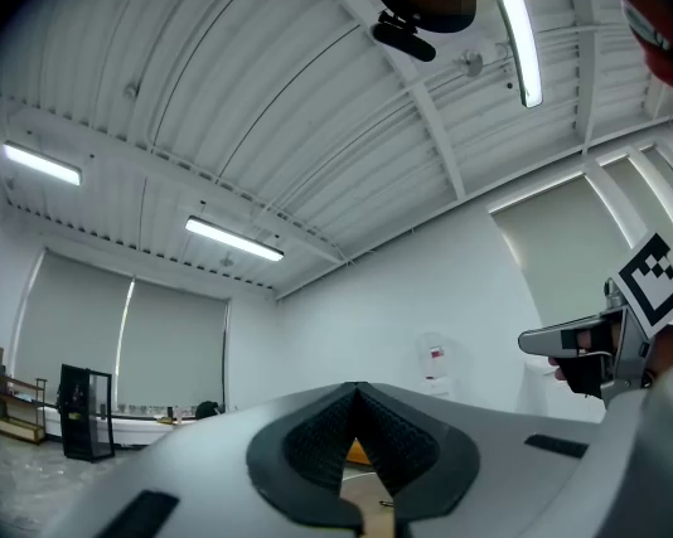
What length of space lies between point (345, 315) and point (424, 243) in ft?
4.91

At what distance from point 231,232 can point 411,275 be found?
2112 millimetres

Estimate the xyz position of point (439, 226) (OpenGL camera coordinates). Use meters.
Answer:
(1.263, 0.555, -2.159)

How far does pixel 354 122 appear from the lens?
1481 mm

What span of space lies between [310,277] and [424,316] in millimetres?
2082

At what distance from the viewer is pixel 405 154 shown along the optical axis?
1.79 meters

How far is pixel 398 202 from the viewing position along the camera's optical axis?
7.765 feet

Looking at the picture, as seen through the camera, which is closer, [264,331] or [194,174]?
[194,174]

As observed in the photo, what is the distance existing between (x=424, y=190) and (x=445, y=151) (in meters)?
0.69

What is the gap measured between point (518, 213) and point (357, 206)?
1928 mm

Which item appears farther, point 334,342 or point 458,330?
point 334,342

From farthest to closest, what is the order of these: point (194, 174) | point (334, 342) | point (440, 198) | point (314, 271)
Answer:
point (314, 271), point (334, 342), point (440, 198), point (194, 174)

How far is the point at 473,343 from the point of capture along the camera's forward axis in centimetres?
157.5

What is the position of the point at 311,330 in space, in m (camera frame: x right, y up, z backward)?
(-0.434, -1.061, -3.165)

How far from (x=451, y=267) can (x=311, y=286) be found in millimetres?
2339

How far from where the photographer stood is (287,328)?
361.8cm

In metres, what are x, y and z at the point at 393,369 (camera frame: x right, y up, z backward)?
(0.693, -1.233, -2.064)

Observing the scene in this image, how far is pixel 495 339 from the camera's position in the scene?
1.44m

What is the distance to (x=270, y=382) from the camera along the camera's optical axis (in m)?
3.20

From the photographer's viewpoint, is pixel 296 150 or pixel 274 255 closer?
pixel 296 150

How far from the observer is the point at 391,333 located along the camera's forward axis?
87.57 inches

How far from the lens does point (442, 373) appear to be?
1455 mm

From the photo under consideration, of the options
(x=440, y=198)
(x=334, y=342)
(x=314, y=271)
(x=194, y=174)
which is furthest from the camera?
(x=314, y=271)
